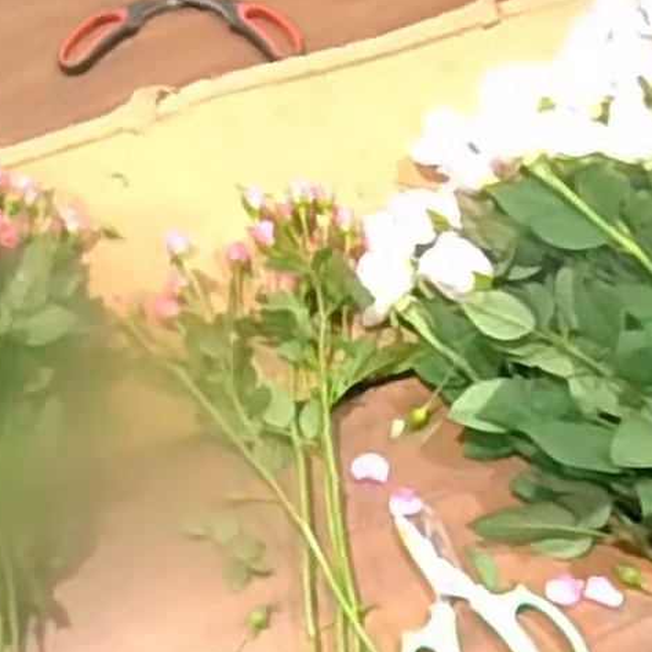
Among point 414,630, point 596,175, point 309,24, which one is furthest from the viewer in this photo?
point 309,24

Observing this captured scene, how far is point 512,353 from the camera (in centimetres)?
72.7

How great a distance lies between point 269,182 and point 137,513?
0.31 meters

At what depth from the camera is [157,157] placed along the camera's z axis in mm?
895

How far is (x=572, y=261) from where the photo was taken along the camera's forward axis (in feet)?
2.37

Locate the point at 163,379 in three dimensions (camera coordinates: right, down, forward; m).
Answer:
(-0.112, 0.037, 0.738)

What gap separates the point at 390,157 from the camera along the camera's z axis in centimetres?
89.7

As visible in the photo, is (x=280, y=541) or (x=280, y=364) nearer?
(x=280, y=541)

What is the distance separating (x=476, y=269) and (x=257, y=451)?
19.4 cm

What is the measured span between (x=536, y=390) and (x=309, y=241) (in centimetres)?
19.8

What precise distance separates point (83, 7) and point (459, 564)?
2.136 ft

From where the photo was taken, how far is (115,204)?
865 mm

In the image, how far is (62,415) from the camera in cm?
69.8

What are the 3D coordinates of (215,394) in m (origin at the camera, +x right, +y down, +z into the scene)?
(-0.074, 0.046, 0.725)

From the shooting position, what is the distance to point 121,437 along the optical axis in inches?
27.81

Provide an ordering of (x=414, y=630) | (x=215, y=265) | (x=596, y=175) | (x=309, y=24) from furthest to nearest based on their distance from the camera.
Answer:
1. (x=309, y=24)
2. (x=215, y=265)
3. (x=596, y=175)
4. (x=414, y=630)

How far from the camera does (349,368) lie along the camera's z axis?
749 millimetres

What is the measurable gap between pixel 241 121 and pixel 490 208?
0.833ft

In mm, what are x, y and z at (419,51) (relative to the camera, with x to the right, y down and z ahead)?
(79, -233, 943)

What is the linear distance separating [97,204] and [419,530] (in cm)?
37.1

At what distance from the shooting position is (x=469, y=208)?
2.529 ft

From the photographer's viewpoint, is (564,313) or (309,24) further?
(309,24)
